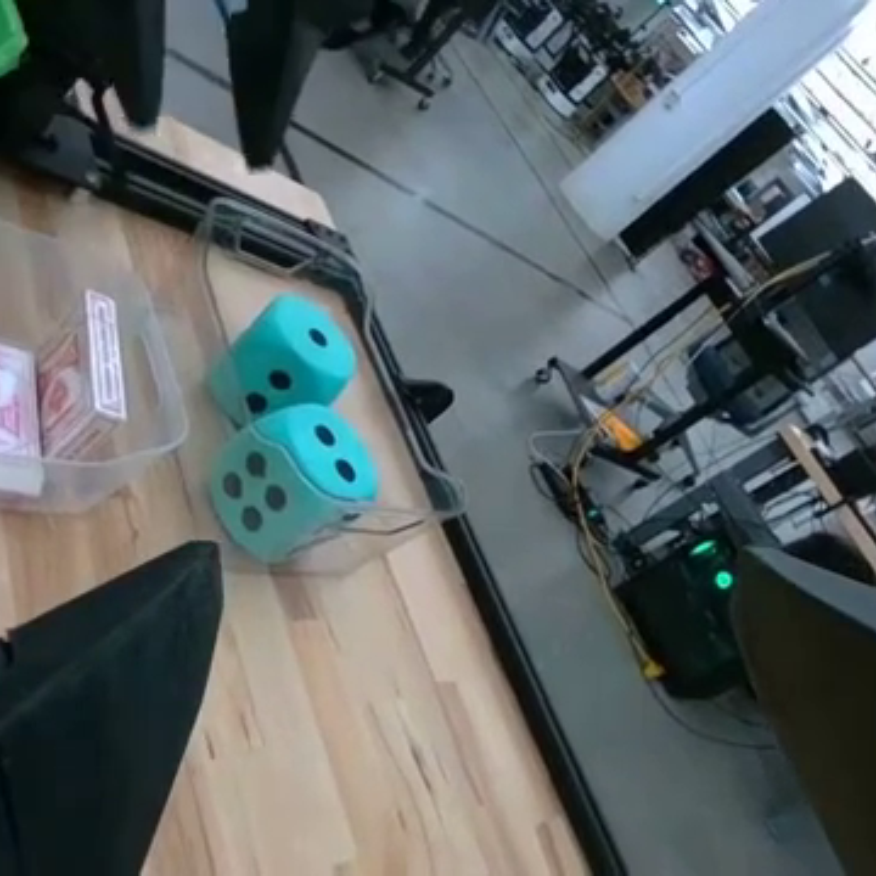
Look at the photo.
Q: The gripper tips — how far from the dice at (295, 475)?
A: 0.393 meters.
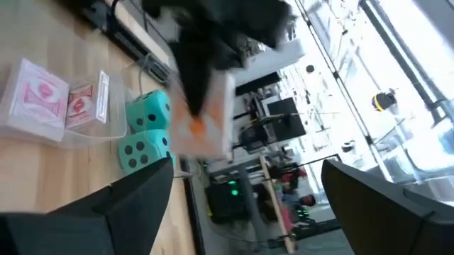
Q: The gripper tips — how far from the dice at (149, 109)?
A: 0.428 meters.
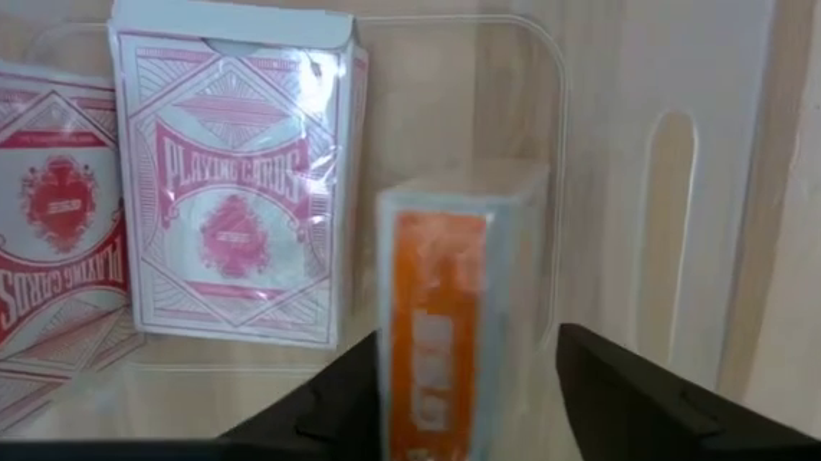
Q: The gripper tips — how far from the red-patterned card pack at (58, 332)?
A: 0.119 meters.
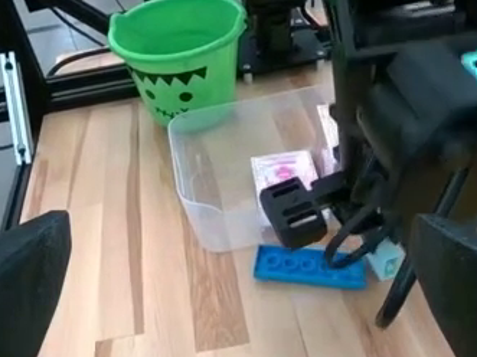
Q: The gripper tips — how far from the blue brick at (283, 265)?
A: 0.341 meters.
